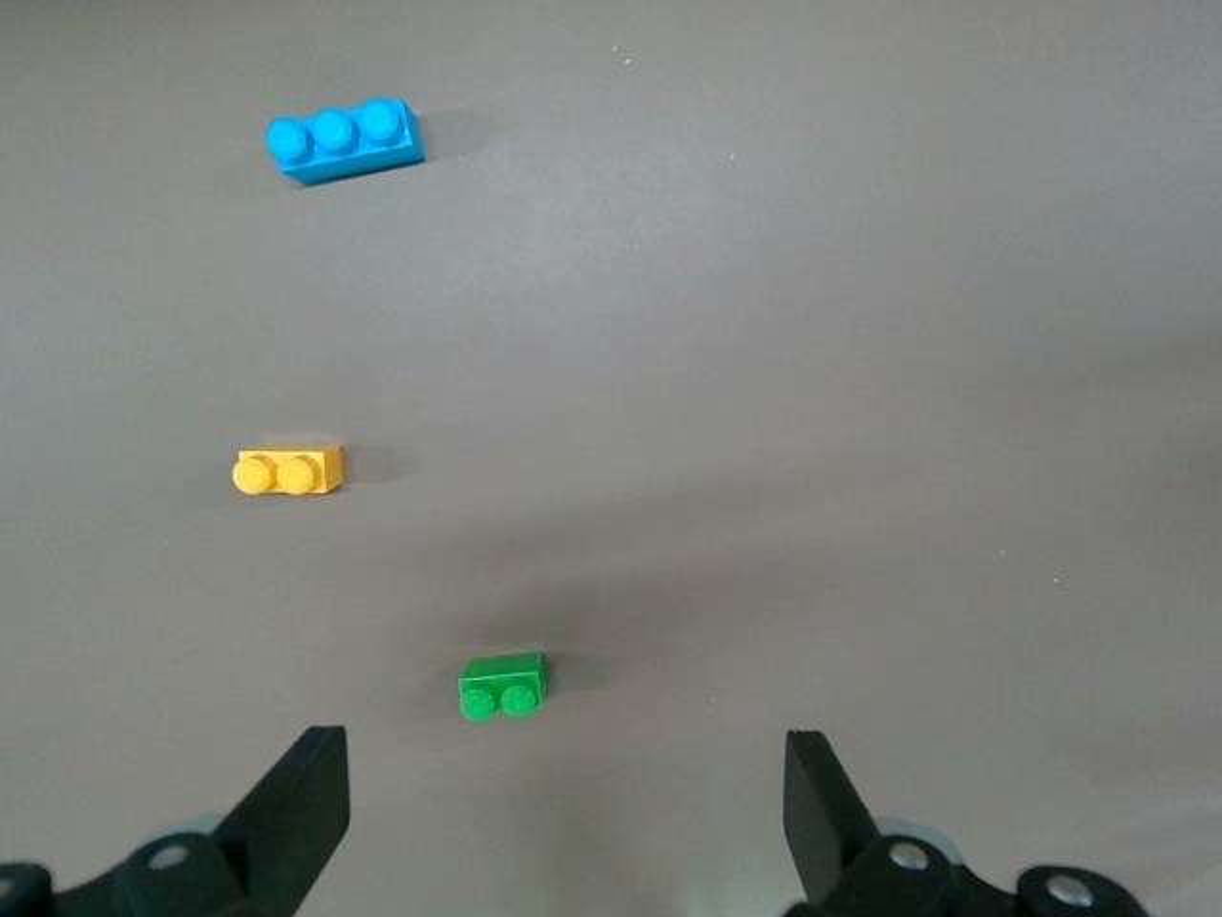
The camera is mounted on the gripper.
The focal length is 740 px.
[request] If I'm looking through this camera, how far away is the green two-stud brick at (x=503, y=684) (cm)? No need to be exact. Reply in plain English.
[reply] Seen from the camera, the green two-stud brick at (x=503, y=684) lies at a depth of 57 cm.
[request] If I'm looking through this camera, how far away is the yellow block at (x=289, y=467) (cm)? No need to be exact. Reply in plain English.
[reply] Seen from the camera, the yellow block at (x=289, y=467) lies at a depth of 53 cm.
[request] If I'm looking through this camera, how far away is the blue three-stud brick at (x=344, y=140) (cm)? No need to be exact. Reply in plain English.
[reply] Seen from the camera, the blue three-stud brick at (x=344, y=140) lies at a depth of 49 cm.
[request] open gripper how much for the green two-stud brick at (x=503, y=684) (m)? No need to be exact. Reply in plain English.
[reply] A gripper closing on the green two-stud brick at (x=503, y=684) needs an opening of about 0.07 m.
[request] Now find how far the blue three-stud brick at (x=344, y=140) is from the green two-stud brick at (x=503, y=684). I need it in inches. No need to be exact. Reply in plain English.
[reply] A string stretched from the green two-stud brick at (x=503, y=684) to the blue three-stud brick at (x=344, y=140) would measure 16 in.
